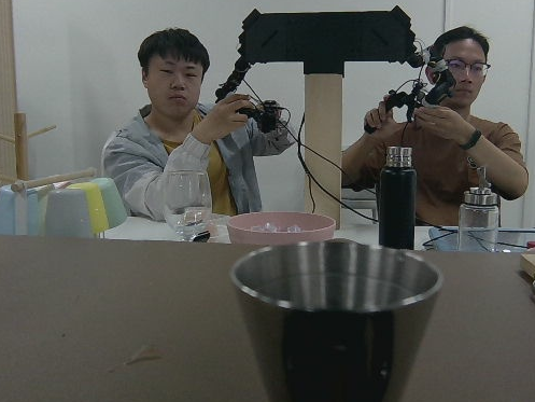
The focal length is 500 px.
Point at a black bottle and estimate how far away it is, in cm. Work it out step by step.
Pixel: (396, 184)
Opposite edges: (378, 197), (414, 197)
Size in pixels = 414 − 378 = 36 px
Actual size ≈ 7.1 cm
Distance from the camera = focal length × actual size ÷ size in pixels = 500 × 7.1 ÷ 36 = 98.6 cm
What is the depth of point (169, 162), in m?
1.333
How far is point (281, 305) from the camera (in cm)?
19.5
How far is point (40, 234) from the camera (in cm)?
81.5
